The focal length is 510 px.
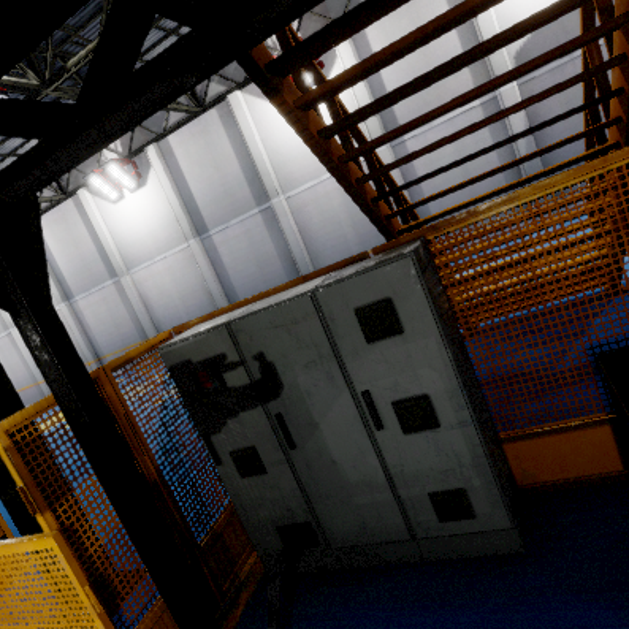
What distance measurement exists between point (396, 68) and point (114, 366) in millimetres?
15712

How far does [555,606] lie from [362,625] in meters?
1.22

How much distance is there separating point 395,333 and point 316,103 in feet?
5.73

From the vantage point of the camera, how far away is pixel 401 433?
3.47 metres

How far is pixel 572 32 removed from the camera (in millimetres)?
15247

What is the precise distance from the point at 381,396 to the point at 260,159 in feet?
54.0

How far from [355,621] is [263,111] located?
17624 mm

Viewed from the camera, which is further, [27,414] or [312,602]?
[312,602]

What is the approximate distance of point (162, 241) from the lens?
824 inches

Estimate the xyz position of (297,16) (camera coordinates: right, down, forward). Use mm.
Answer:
(-84, -1254, 2241)

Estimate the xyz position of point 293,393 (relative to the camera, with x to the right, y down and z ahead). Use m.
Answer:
(-0.16, 0.58, 3.63)

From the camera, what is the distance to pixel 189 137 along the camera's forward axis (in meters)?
19.3

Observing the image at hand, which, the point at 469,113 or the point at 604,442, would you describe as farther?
the point at 469,113

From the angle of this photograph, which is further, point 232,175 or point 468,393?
point 232,175

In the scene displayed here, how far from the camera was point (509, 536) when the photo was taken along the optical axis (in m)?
3.47

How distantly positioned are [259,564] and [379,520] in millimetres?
1442

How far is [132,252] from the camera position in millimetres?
21520

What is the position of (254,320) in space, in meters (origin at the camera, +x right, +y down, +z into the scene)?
(-0.44, 0.05, 3.56)

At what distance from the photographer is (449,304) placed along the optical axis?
3872 mm

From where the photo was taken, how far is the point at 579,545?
3366 millimetres

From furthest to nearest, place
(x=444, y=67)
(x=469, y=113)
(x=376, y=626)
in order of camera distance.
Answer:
(x=469, y=113) > (x=444, y=67) > (x=376, y=626)

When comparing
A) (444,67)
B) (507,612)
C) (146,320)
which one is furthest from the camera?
(146,320)

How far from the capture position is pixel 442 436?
3.39 meters
